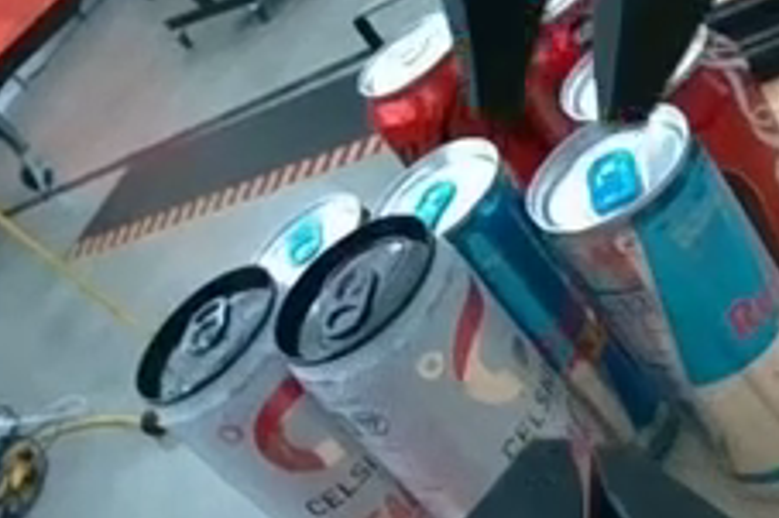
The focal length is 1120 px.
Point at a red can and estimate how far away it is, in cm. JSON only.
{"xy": [718, 97], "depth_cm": 35.7}
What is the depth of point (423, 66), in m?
0.476
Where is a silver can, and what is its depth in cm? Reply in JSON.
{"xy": [406, 348], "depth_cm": 29.0}
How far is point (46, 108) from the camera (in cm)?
495.9
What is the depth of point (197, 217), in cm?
325.9
